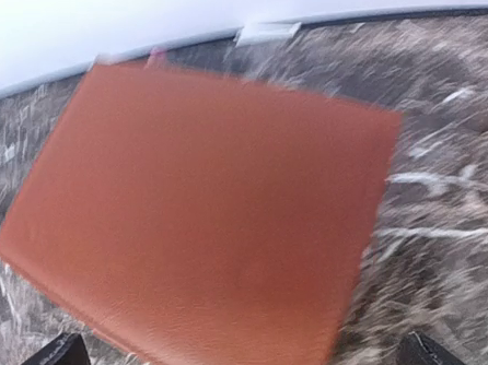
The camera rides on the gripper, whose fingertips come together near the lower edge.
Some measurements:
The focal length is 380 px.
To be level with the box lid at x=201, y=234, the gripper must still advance 9.5 cm.
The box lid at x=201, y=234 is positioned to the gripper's left.
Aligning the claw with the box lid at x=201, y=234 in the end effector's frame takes 2.0 cm left and 2.5 cm down.
